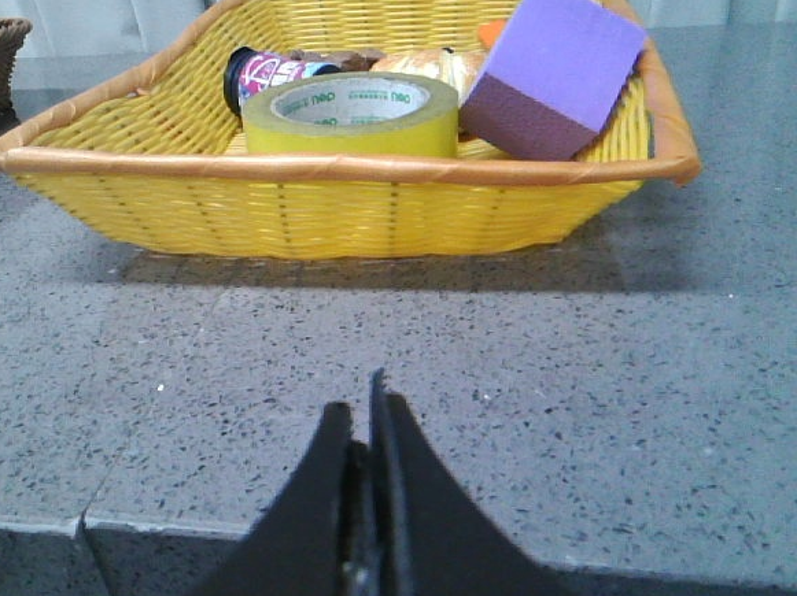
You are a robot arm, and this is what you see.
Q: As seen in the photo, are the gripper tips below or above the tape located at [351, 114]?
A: below
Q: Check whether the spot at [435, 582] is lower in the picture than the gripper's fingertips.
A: yes
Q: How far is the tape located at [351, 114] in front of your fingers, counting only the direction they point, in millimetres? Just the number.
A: 299
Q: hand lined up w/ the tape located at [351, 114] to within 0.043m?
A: yes
